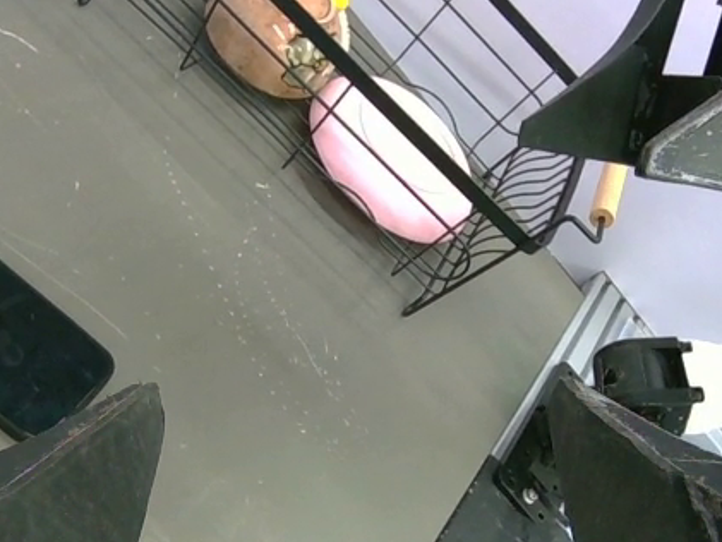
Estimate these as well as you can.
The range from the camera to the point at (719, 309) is 839 mm.
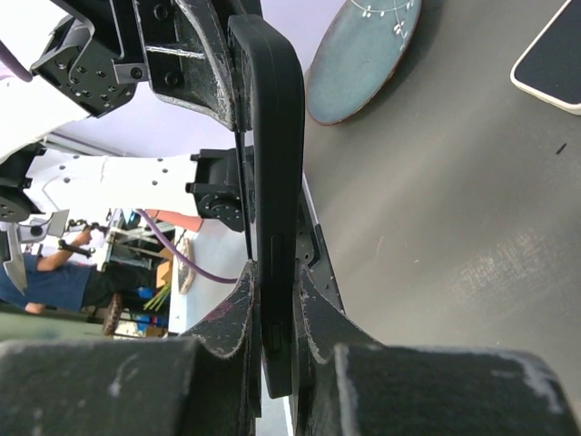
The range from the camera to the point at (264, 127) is 87 mm.
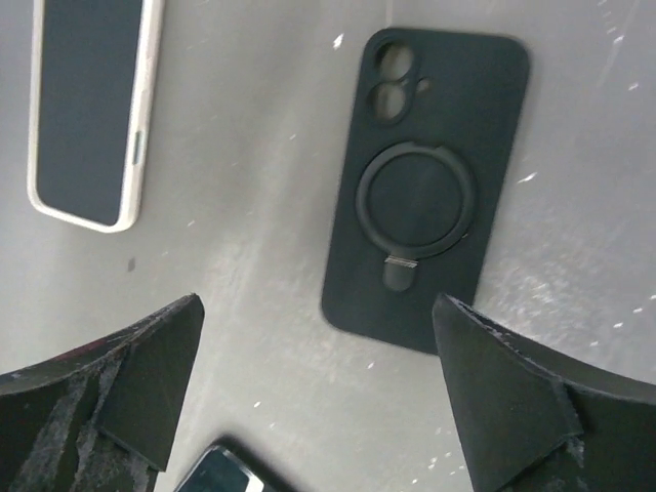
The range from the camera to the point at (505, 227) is 193 mm.
